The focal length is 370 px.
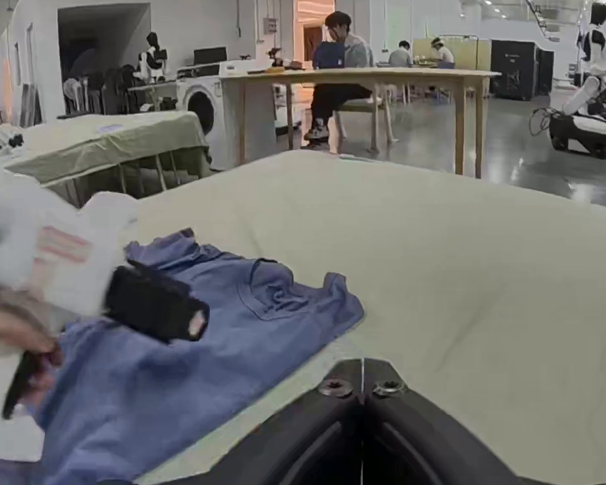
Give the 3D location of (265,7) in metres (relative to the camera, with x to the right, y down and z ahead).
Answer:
(-0.982, -4.972, 6.766)

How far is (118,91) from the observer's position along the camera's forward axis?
6.028 metres

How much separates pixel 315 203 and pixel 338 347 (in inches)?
18.86

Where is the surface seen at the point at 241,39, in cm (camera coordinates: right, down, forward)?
(-148.2, -436.0, 714.1)

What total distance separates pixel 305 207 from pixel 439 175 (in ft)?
1.410

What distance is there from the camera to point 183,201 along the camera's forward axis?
94.1 cm

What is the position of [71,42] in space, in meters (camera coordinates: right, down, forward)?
(-4.866, -3.805, 5.770)

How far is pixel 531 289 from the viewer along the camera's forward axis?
0.476 meters

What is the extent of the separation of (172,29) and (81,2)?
1923 mm

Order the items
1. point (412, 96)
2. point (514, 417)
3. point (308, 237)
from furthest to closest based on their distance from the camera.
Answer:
point (412, 96) > point (308, 237) > point (514, 417)

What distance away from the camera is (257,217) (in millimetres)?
802

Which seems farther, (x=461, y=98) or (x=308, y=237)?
(x=461, y=98)

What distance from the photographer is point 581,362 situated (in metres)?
0.335

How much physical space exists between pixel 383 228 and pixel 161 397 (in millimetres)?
508

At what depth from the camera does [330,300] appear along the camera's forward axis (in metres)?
0.480

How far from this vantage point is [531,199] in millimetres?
791

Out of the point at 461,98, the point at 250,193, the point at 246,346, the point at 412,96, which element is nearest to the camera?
the point at 246,346

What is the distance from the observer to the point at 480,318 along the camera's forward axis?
0.441m

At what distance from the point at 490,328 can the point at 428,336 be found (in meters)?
0.086

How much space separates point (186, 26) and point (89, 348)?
7.652m

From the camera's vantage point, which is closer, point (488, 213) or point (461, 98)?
point (488, 213)

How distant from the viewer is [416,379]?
1.206ft

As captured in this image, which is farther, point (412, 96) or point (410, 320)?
point (412, 96)
